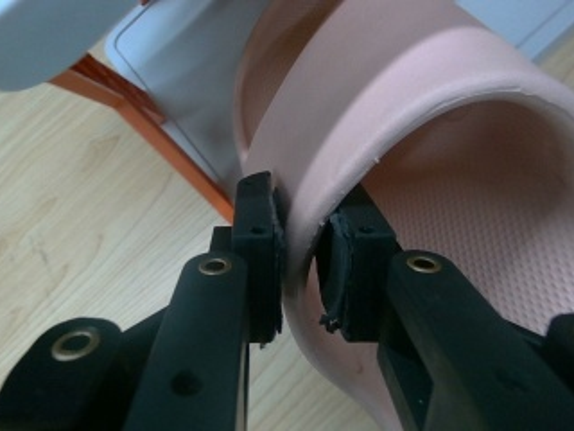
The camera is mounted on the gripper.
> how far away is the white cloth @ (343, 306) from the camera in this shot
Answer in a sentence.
No white cloth in view, so I can't say.
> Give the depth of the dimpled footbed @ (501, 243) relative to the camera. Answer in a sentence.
The camera is 15.0 centimetres from the dimpled footbed @ (501, 243).
